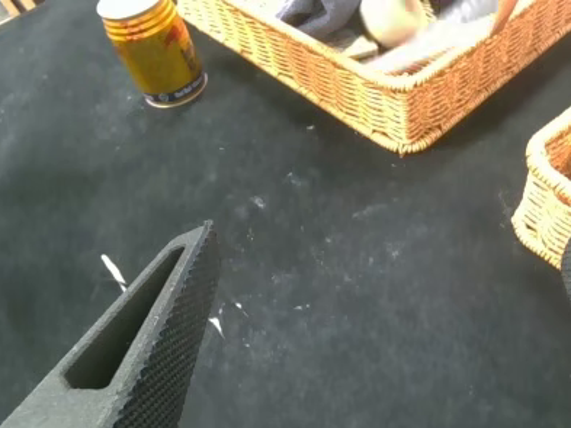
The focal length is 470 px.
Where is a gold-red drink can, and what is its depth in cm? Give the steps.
Location: (144, 23)
Edges: (123, 61), (186, 30)
Span in the image = √((186 - 123)² + (61 - 30)²) = 70 px
Real span ≈ 6.4 cm
Depth = focal length × real span / span in the image = 470 × 6.4 / 70 = 43.0 cm
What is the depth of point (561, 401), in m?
0.260
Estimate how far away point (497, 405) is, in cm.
26.4
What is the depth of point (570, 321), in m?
0.286
